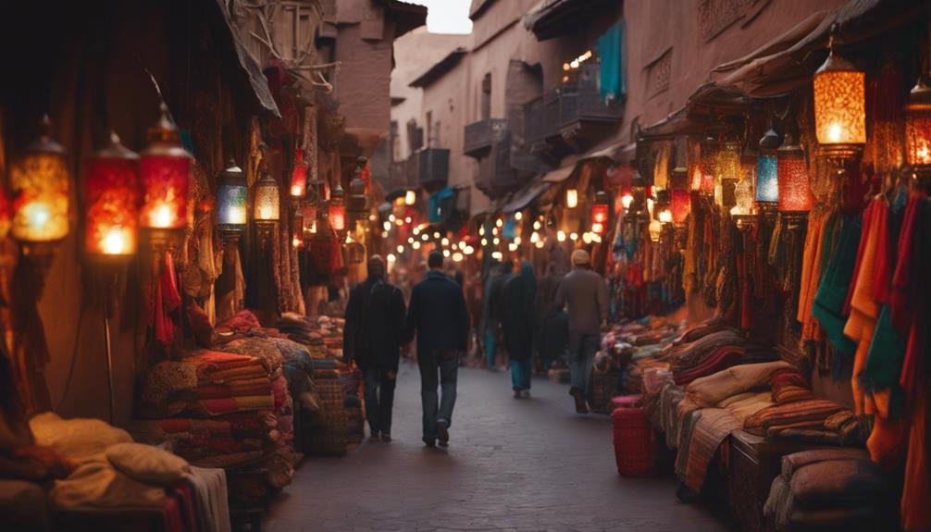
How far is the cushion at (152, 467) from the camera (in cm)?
566.8
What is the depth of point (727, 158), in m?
10.617
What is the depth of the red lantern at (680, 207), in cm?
1230.5
